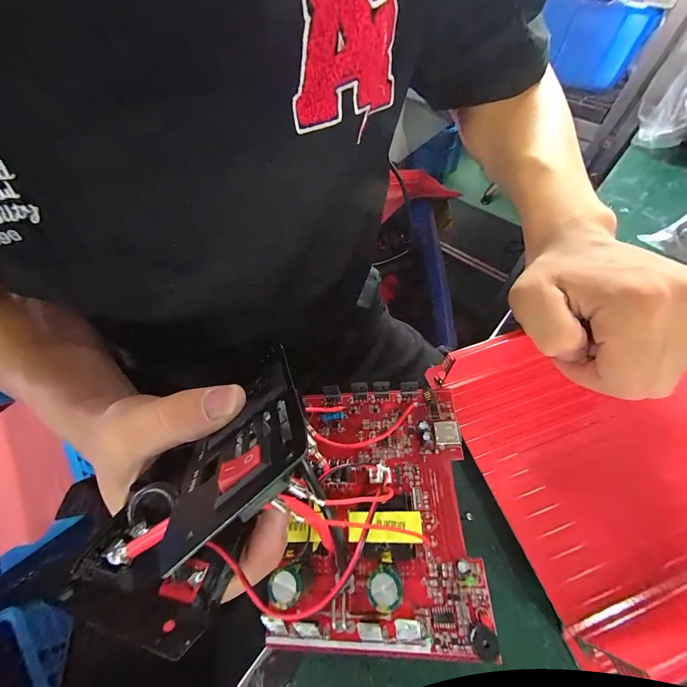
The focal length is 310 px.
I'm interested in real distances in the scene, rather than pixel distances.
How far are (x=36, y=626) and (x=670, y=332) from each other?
2.893ft

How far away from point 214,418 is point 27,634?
719 mm

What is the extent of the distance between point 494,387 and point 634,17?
1.635 feet

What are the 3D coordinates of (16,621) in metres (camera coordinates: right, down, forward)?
(-0.521, 0.444, 0.488)

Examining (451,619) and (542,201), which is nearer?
(451,619)

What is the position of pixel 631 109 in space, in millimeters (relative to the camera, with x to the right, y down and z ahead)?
(360, -293, 384)

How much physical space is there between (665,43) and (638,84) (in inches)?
1.44

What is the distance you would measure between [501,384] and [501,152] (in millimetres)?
186

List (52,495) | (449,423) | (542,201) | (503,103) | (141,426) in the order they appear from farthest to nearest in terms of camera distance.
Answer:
(52,495) > (503,103) > (542,201) > (449,423) > (141,426)

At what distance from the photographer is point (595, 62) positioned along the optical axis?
0.419m

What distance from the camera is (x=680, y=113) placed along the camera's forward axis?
33.4cm

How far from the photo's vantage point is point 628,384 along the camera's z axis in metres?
0.150

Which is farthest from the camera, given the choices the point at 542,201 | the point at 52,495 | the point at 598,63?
the point at 52,495

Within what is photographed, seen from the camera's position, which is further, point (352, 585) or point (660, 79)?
point (660, 79)

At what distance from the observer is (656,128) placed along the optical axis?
0.353m

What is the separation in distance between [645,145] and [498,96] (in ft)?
0.824

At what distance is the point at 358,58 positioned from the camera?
165 mm

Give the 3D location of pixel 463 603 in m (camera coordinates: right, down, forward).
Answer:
(0.057, 0.123, 0.145)

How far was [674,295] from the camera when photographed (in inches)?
5.38

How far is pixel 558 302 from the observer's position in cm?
16.1

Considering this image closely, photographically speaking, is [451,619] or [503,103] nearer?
[451,619]

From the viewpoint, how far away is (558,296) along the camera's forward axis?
16.3 centimetres

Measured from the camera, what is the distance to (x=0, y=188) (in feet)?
0.464
